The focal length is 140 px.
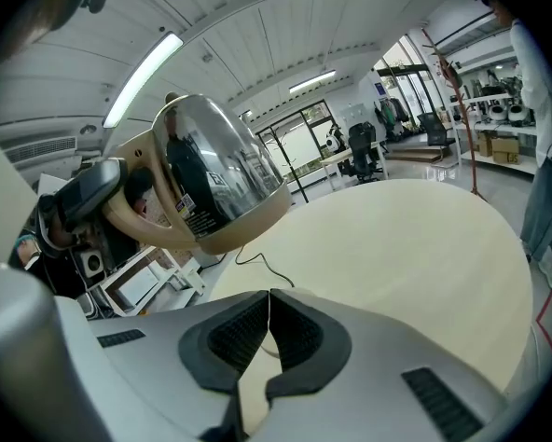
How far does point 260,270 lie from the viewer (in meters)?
0.497

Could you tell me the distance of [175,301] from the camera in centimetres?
169.6

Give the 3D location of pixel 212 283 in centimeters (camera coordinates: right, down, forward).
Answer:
(-107.5, 105.5, 215.7)

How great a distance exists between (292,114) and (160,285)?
5.847 m

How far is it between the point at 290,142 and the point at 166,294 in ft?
18.266

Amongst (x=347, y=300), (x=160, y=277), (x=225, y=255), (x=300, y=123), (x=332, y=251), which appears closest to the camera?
(x=347, y=300)

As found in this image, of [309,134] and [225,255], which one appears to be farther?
[309,134]

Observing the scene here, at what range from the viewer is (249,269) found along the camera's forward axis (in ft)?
1.779

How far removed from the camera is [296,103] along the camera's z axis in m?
3.957

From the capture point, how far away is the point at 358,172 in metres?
2.206

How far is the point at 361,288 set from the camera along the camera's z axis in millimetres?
258

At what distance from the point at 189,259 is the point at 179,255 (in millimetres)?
263

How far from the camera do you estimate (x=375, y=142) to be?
2.204 meters

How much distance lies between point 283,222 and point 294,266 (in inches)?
16.19

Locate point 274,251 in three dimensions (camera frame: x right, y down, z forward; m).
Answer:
(-0.006, 0.126, 0.581)

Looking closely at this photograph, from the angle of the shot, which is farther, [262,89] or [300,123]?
[300,123]

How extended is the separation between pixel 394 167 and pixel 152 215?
5.548 meters

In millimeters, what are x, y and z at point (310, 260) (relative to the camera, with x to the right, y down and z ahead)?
(108, 122, 422)

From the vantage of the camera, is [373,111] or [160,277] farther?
[373,111]

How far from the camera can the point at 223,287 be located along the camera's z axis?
500mm

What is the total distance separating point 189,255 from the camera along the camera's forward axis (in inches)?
108.03

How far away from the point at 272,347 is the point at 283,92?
497.5 cm

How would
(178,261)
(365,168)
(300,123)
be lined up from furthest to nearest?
(300,123) → (178,261) → (365,168)
